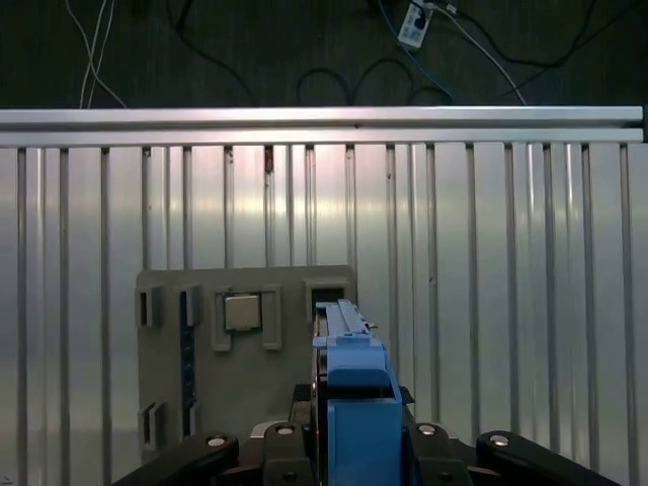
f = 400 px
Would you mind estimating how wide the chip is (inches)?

approx. 1.3 in

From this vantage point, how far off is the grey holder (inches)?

approx. 14.9 in

